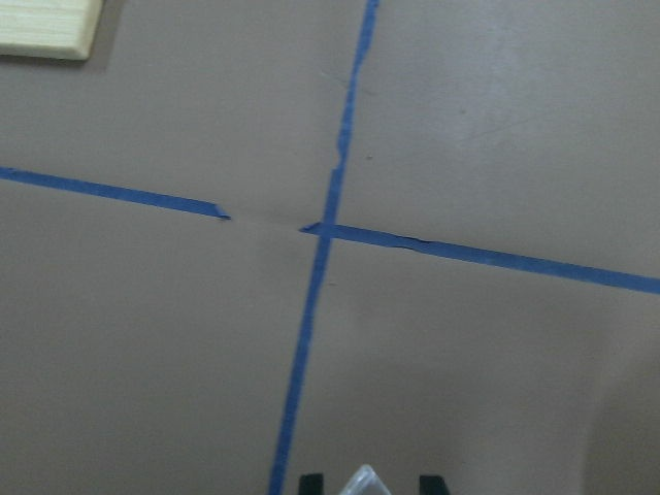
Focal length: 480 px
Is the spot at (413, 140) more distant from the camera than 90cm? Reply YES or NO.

NO

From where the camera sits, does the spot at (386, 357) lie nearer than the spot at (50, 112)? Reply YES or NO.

YES

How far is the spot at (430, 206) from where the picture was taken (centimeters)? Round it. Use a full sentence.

Seen from the camera, the spot at (430, 206) lies at a depth of 33cm.

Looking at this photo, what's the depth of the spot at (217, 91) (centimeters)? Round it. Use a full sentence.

The camera sees the spot at (217, 91) at a depth of 37cm.

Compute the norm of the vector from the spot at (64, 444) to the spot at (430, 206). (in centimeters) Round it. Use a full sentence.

The real-world distance between the spot at (64, 444) and the spot at (430, 206) is approximately 31cm.

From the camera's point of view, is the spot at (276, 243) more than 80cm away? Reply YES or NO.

NO

